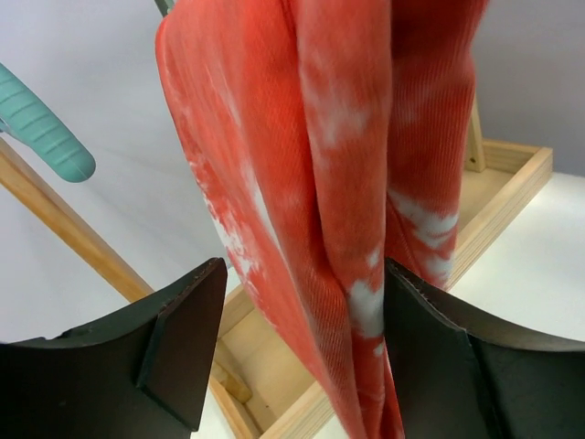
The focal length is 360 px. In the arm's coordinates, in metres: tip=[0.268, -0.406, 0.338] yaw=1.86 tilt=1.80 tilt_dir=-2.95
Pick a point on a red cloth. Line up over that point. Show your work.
Red cloth: pixel (338, 183)
Spot straight below the gripper: below the image
Offset right in the image ≈ 0.031 m
Offset up in the image ≈ -0.026 m (measured parallel to the ground, though from here the point appears above the landing spot)
Image right, in the arm's axes = (cos(yaw), sin(yaw)) = (cos(1.86), sin(1.86)) = (-0.285, 0.958)
Image up, in the arm's axes = (-sin(yaw), cos(yaw)) = (-0.958, -0.285)
Move = offset right × image right + offset up × image up = 0.031 × (-0.285, 0.958) + (-0.026) × (-0.958, -0.285) = (0.016, 0.037) m
Target = tip + move = (0.268, -0.406) + (0.016, 0.037) = (0.284, -0.369) m
Distance to move = √(0.016² + 0.037²) = 0.040 m
Lined up before the move (within 0.02 m)? 0.040 ≥ 0.02, so no
